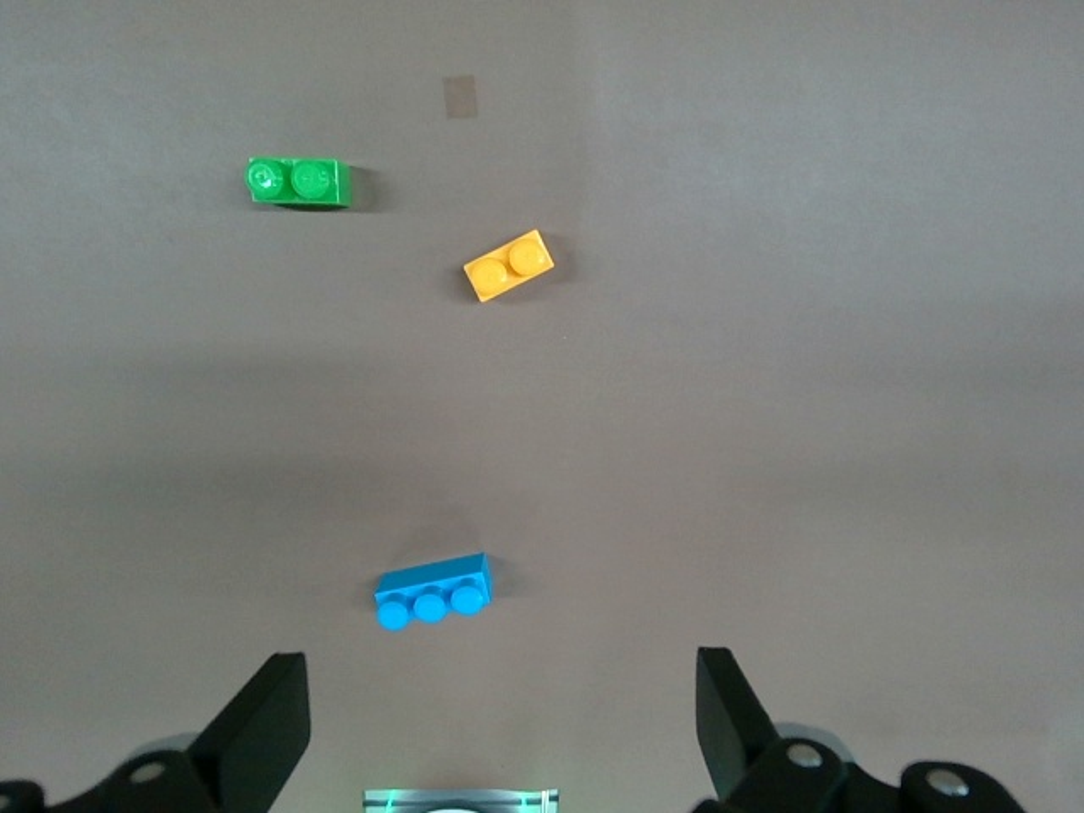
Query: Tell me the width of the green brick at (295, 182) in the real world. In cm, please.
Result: 3.1 centimetres
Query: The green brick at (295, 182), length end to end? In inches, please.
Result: 2.8 inches
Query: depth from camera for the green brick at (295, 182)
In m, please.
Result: 0.458 metres
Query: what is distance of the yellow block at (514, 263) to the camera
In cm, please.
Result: 48.0 centimetres
